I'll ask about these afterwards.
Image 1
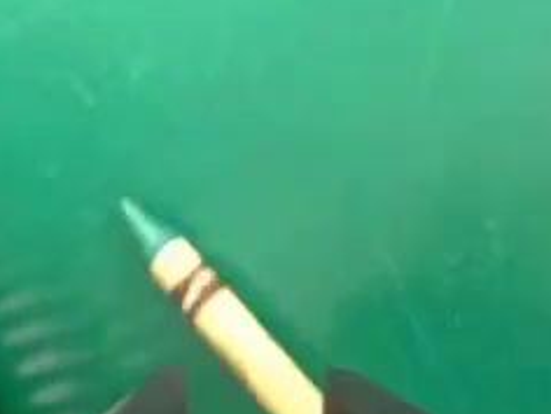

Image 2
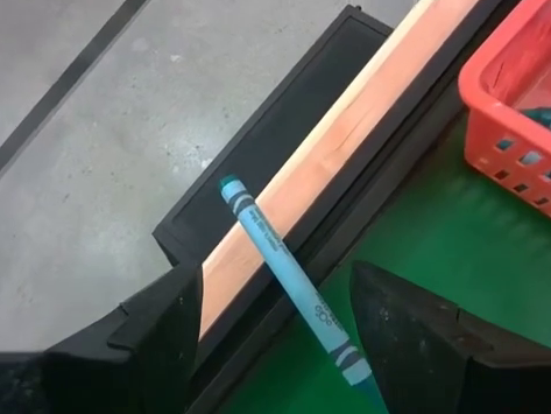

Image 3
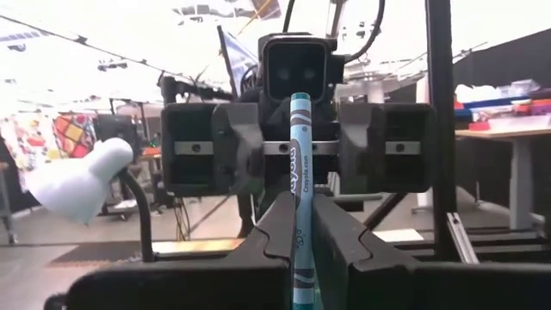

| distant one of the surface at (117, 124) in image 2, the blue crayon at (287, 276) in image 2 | the surface at (117, 124) in image 2 |
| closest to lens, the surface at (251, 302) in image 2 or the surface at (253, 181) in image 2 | the surface at (251, 302) in image 2 |
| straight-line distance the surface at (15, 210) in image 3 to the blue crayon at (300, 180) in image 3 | 5.312 m |
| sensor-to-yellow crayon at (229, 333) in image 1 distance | 0.130 m |
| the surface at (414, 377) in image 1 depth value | 0.126 m |
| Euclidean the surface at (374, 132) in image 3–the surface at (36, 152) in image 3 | 5.373 m |
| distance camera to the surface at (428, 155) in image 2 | 0.147 m |
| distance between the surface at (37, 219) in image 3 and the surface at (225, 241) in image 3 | 5.215 m |
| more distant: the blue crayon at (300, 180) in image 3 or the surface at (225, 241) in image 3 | the surface at (225, 241) in image 3 |
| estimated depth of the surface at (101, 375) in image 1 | 0.144 m |
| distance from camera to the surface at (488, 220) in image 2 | 0.143 m |
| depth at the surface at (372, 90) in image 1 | 0.128 m |
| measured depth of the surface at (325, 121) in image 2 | 0.166 m |
